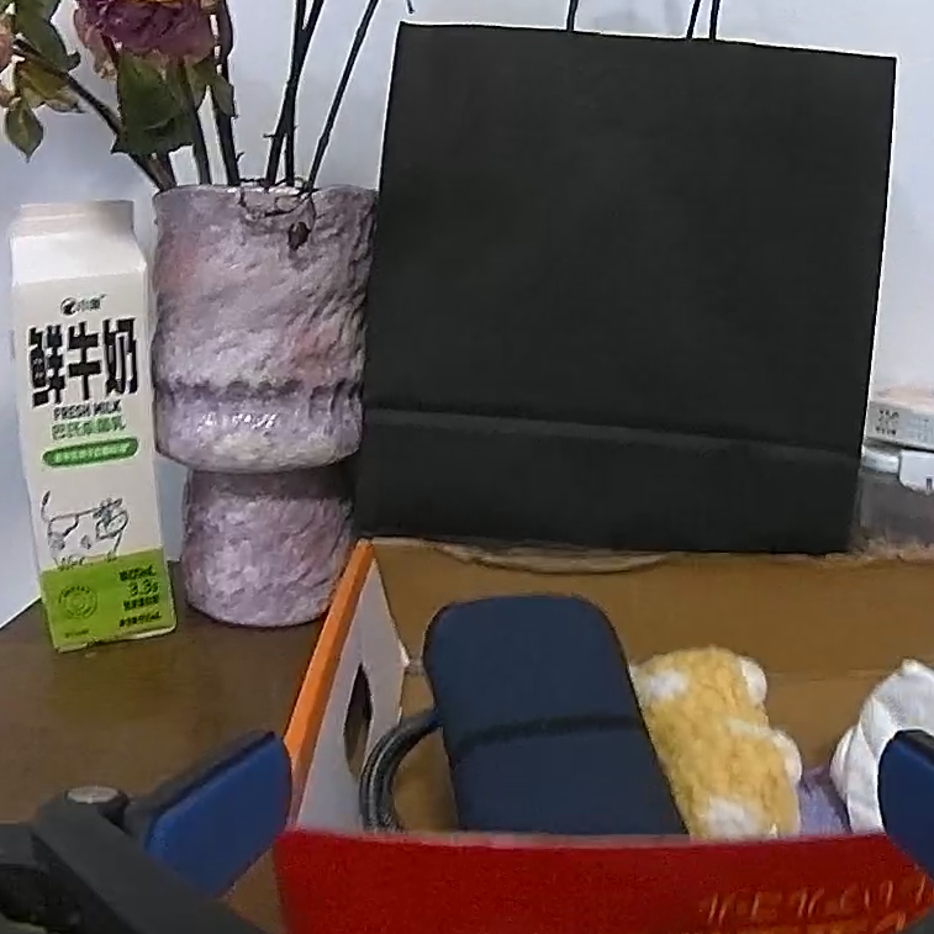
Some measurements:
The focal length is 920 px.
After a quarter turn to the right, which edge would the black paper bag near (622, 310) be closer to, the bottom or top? bottom
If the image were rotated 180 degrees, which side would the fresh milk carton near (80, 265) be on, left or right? right
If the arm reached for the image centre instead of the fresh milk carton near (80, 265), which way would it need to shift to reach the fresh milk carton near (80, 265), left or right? left
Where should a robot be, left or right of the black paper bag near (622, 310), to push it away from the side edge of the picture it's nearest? right
